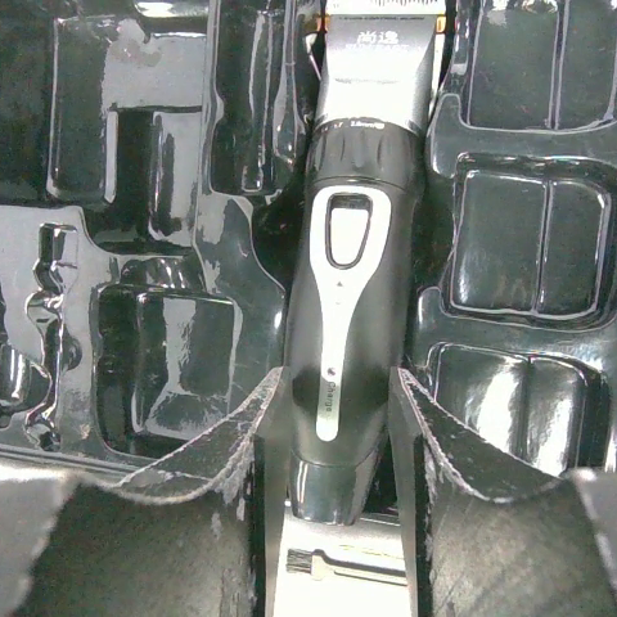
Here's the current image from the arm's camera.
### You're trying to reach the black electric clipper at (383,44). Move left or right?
right

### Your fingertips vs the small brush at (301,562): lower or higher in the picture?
higher

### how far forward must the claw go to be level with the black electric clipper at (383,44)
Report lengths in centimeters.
~9.1 centimeters

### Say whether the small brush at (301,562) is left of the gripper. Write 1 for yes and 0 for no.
1

